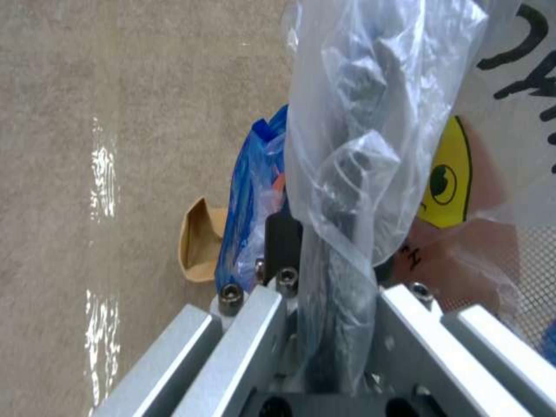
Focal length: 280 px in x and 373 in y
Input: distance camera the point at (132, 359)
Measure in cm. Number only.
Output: 37.7
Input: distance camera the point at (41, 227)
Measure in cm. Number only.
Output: 40.2
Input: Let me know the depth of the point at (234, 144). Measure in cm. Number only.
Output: 53.3
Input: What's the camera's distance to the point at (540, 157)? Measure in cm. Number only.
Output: 17.8
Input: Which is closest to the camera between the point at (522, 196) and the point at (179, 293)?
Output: point at (522, 196)
